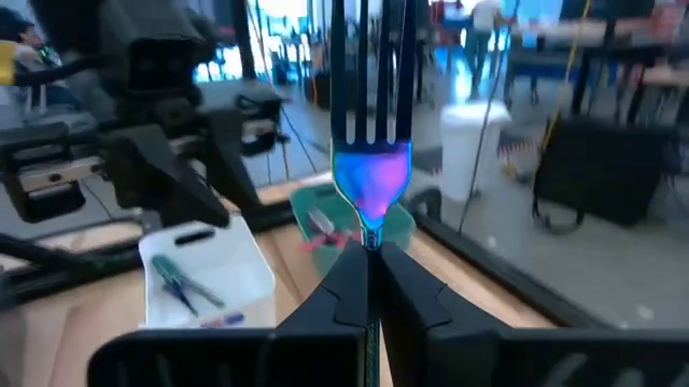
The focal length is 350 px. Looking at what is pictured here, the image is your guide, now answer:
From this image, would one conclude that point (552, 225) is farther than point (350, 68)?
Yes

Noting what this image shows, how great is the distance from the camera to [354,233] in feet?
1.93

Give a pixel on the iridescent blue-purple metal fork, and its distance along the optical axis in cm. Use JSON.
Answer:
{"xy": [370, 161], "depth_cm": 9.9}

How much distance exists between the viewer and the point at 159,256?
1.576 feet

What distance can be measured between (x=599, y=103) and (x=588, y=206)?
4.842ft

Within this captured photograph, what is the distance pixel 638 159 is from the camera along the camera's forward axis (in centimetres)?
188.1

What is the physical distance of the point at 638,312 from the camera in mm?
1492

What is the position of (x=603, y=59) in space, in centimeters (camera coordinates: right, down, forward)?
(184.0, -95.9, 242.7)

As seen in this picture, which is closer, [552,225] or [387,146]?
[387,146]

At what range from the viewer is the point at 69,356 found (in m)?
0.40

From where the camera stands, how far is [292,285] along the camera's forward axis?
49.5 centimetres

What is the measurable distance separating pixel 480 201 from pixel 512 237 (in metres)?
0.45

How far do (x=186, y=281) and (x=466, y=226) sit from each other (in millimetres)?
1959

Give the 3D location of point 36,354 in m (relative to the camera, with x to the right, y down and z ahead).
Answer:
(-0.358, 0.186, 0.406)

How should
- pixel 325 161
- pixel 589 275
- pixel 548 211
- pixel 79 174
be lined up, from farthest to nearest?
pixel 325 161 > pixel 548 211 > pixel 589 275 > pixel 79 174

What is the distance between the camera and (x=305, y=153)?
3422 millimetres

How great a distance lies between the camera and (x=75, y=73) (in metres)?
0.25

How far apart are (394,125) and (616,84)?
381.9 cm
